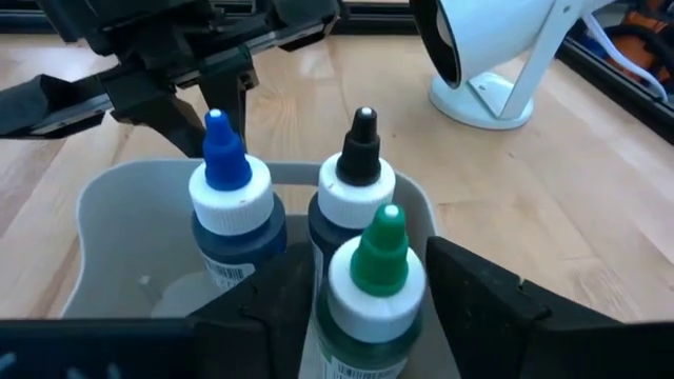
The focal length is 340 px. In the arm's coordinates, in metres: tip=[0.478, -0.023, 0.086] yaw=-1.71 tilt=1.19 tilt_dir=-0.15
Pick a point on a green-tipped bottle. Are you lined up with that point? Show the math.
Green-tipped bottle: at (379, 264)
Where the gripper would land if it went straight down: (352, 360)
Offset right in the image ≈ -0.001 m
Offset up in the image ≈ -0.020 m (measured in the arm's xy plane; from this camera angle, the point appears above the landing spot)
Image right, in the arm's axes = (cos(yaw), sin(yaw)) = (cos(-1.71), sin(-1.71)) = (-0.139, -0.990)
Image up, in the arm's axes = (-sin(yaw), cos(yaw)) = (0.990, -0.139)
Move = offset right · image right + offset up · image up = -0.001 · (-0.139, -0.990) + (-0.020) · (0.990, -0.139) = (-0.020, 0.004) m
Target = tip + move = (0.478, -0.023) + (-0.020, 0.004) = (0.458, -0.019) m
Length of the move = √((-0.020)² + 0.004²) = 0.02040 m
Lined up (within 0.02 m)? 0.02040 ≥ 0.02, so no
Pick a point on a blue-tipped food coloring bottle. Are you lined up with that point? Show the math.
Blue-tipped food coloring bottle: at (226, 205)
Where the gripper would land if it went straight down: (352, 360)
Offset right in the image ≈ -0.045 m
Offset up in the image ≈ 0.007 m
Image right, in the arm's axes = (cos(yaw), sin(yaw)) = (cos(-1.71), sin(-1.71)) = (-0.139, -0.990)
Image up, in the arm's axes = (-sin(yaw), cos(yaw)) = (0.990, -0.139)
Move = offset right · image right + offset up · image up = -0.045 · (-0.139, -0.990) + 0.007 · (0.990, -0.139) = (0.013, 0.044) m
Target = tip + move = (0.478, -0.023) + (0.013, 0.044) = (0.491, 0.021) m
Length of the move = √(0.013² + 0.044²) = 0.046 m
Lined up (within 0.02 m)? 0.046 ≥ 0.02, so no
